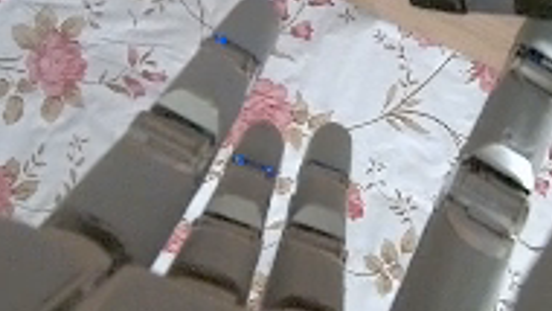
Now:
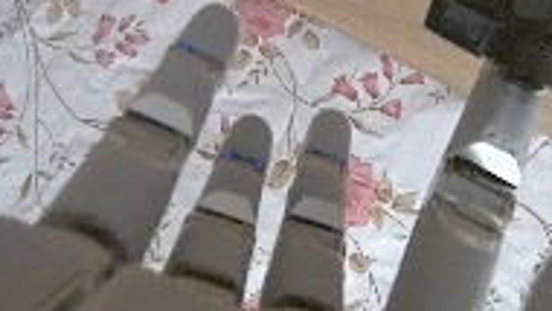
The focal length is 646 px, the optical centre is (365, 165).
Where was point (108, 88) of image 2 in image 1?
[3, 23]
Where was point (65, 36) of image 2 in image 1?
out of view
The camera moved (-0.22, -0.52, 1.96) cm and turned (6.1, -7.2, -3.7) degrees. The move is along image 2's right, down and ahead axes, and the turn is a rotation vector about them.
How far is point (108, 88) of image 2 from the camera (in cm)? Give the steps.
Match in image 1: (3, 23)
Lens distortion: small, but non-square pixels can throw off triangulation
Depth ≈ 65.3 cm
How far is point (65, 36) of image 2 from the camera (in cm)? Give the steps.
Match in image 1: out of view, so can't triangulate
Depth ≈ 65.8 cm
